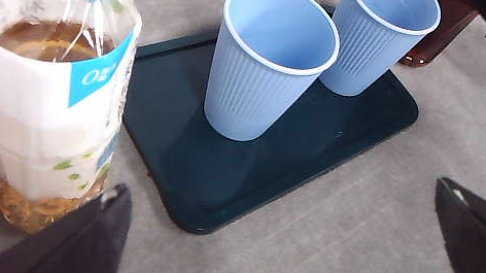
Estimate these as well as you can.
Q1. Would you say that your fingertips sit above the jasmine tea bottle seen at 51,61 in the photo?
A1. No

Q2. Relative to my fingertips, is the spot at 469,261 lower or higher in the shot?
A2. Lower

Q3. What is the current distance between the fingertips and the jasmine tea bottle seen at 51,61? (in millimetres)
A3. Roughly 106 millimetres

